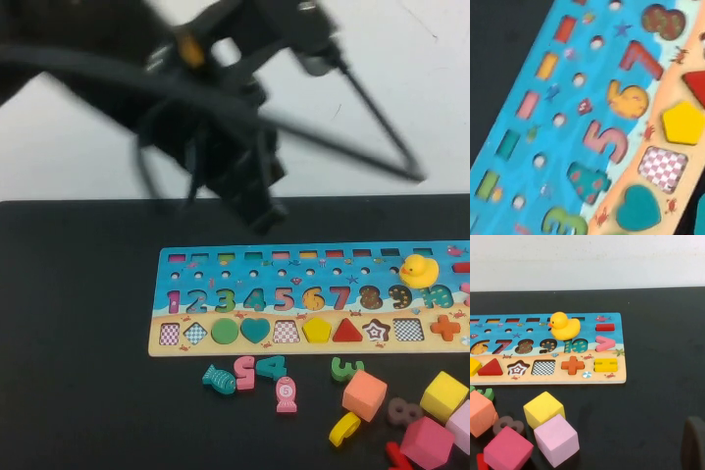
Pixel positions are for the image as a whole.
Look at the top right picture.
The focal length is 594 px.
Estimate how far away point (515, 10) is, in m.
0.551
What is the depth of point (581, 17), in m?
0.527
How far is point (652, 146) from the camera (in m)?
0.481
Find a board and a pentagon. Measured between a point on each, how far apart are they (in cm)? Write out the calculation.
Board: at (494, 152), depth ≈ 51.5 cm
Pentagon: at (684, 120), depth ≈ 47.9 cm
Difference across the image ≈ 16.2 cm
Depth difference = 51.5 − 47.9 = 3.6 cm
Distance = √(difference across the image² + depth difference²) = √(16.2² + 3.6²) = 16.6 cm
